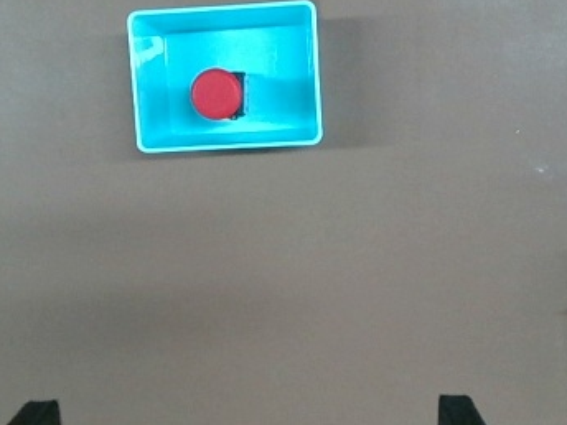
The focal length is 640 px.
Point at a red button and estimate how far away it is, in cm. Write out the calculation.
Position in the image: (216, 94)
Edge pixels: (192, 93), (243, 93)
Span in pixels = 243 - 192 = 51 px
Physical span ≈ 3.7 cm
Depth = focal length × physical span / span in pixels = 640 × 3.7 / 51 = 46.4 cm
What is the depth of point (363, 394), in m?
0.581
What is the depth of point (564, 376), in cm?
56.8
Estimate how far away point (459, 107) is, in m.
0.548
